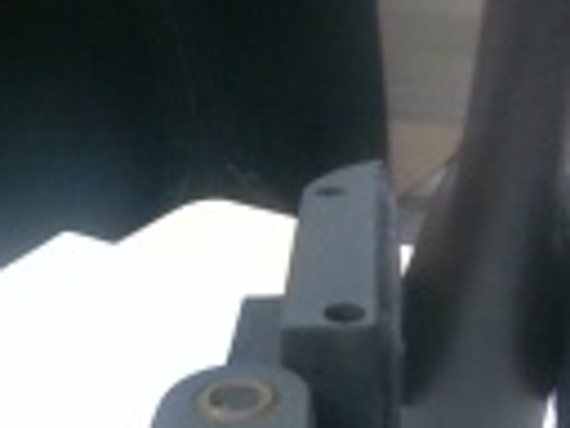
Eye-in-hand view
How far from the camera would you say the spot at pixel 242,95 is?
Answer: About 152.5 centimetres.
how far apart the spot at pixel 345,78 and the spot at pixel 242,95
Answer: About 20.6 centimetres.
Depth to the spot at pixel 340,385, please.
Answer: About 7.7 centimetres.
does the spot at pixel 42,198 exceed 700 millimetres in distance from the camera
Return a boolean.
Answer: True
